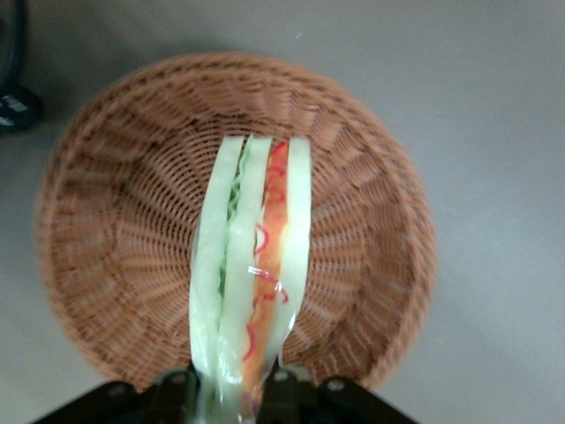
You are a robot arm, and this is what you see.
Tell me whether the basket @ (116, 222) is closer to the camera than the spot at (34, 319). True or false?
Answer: true
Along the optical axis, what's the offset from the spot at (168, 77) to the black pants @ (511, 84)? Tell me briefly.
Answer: I can't spot any black pants.
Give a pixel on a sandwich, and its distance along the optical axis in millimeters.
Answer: (252, 266), 126 mm
